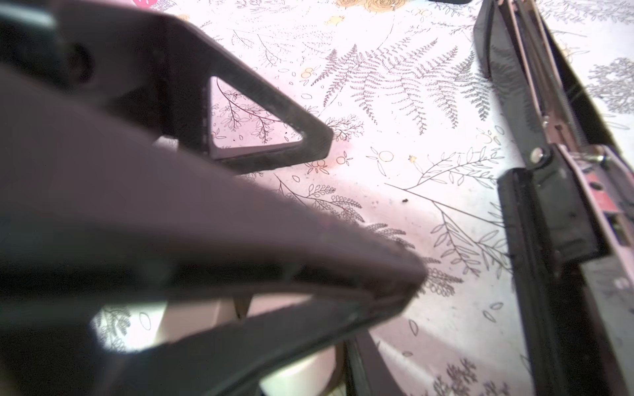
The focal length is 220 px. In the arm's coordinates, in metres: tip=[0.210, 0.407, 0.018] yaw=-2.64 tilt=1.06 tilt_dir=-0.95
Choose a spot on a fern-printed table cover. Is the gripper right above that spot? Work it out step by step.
Fern-printed table cover: at (375, 63)
Spot straight below the gripper: (314, 320)
Error right in the picture ≈ 0.055 m
Error up in the picture ≈ 0.173 m
Picture right, in the arm's axes = (cos(yaw), sin(yaw)) = (cos(-2.64), sin(-2.64)) = (-0.877, -0.481)
Picture up, in the arm's axes = (-sin(yaw), cos(yaw)) = (0.481, -0.877)
Move = error right × picture right + error up × picture up = 0.055 × (-0.877, -0.481) + 0.173 × (0.481, -0.877) = (0.035, -0.178) m
New position = tip + move = (0.210, 0.407) + (0.035, -0.178) = (0.245, 0.229) m
Length of the move = √(0.035² + (-0.178)²) = 0.181 m
Lined up (within 0.02 m)? 0.181 ≥ 0.02, so no
